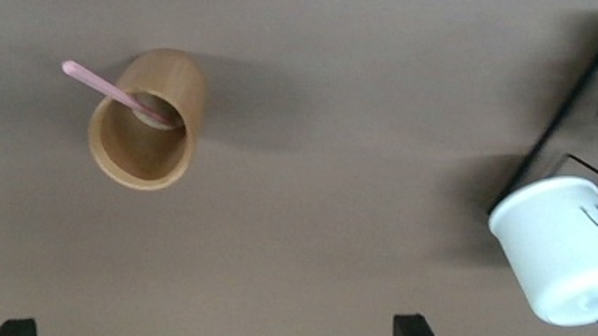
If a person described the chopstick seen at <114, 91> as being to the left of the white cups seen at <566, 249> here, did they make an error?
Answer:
no
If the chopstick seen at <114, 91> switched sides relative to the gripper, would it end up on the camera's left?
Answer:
no
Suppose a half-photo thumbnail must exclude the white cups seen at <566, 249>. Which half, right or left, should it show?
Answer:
left
